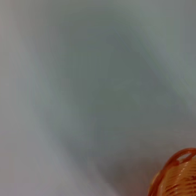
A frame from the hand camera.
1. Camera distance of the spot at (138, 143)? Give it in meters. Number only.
0.244
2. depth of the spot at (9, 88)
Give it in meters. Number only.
0.225
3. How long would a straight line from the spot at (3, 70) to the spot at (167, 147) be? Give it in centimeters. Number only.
17.5
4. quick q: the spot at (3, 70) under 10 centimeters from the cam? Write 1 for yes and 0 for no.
0
